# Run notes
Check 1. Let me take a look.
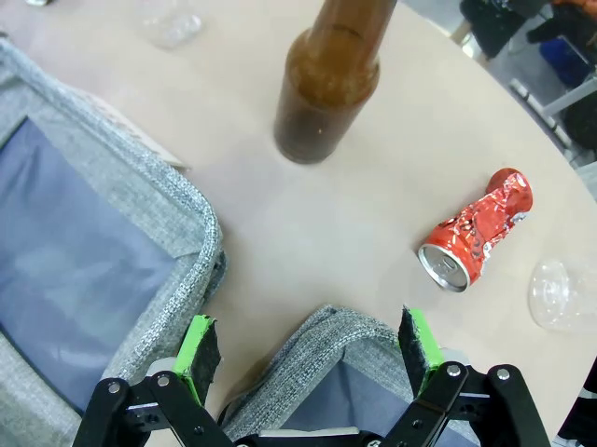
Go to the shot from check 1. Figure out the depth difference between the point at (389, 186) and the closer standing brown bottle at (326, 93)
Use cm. About 12.0cm
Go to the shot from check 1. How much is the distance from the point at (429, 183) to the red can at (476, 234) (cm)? About 6.7cm
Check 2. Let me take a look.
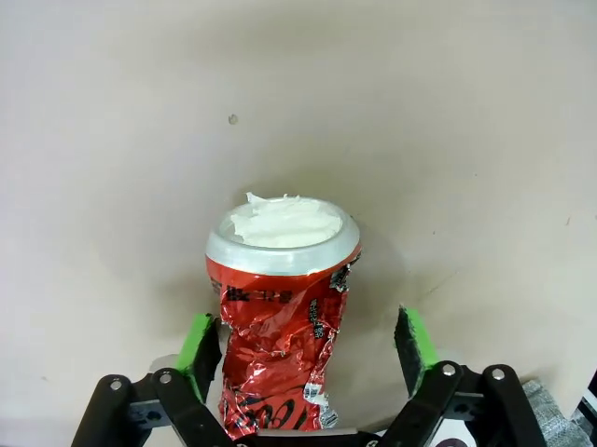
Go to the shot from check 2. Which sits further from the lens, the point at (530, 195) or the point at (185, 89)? The point at (530, 195)
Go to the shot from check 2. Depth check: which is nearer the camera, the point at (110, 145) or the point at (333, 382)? The point at (110, 145)
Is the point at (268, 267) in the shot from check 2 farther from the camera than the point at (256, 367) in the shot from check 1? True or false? False
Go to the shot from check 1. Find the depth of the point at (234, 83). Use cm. About 27.4cm
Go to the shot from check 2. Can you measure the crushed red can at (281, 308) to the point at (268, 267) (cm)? About 1.8cm
